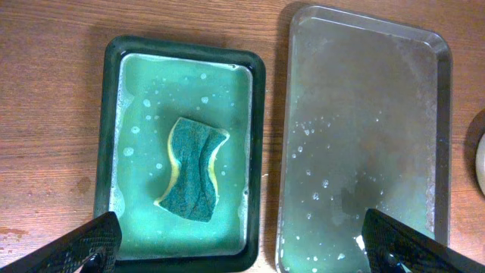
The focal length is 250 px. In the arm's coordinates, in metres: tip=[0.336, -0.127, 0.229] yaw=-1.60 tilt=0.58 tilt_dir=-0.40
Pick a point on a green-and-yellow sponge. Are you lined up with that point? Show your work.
Green-and-yellow sponge: pixel (192, 169)
Where the gripper would land: (202, 177)
Offset right in the image ≈ -0.012 m
Offset up in the image ≈ 0.010 m
Image right, in the arm's axes = (cos(yaw), sin(yaw)) = (cos(-1.60), sin(-1.60)) = (-0.029, -1.000)
Image up, in the arm's axes = (-sin(yaw), cos(yaw)) = (1.000, -0.029)
Move = offset right · image right + offset up · image up = -0.012 · (-0.029, -1.000) + 0.010 · (1.000, -0.029) = (0.010, 0.012) m
Target = tip + move = (0.336, -0.127) + (0.010, 0.012) = (0.346, -0.115) m
Distance to move = √(0.010² + 0.012²) = 0.016 m
Lined up (within 0.02 m)? 0.016 < 0.02, so yes
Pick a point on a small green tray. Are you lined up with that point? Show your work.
Small green tray: pixel (256, 152)
Where the gripper would land: (202, 177)
Offset right in the image ≈ 0.070 m
Offset up in the image ≈ 0.032 m
Image right, in the arm's axes = (cos(yaw), sin(yaw)) = (cos(-1.60), sin(-1.60)) = (-0.029, -1.000)
Image up, in the arm's axes = (-sin(yaw), cos(yaw)) = (1.000, -0.029)
Move = offset right · image right + offset up · image up = 0.070 · (-0.029, -1.000) + 0.032 · (1.000, -0.029) = (0.030, -0.071) m
Target = tip + move = (0.336, -0.127) + (0.030, -0.071) = (0.366, -0.198) m
Distance to move = √(0.030² + (-0.071)²) = 0.077 m
Lined up (within 0.02 m)? 0.077 ≥ 0.02, so no
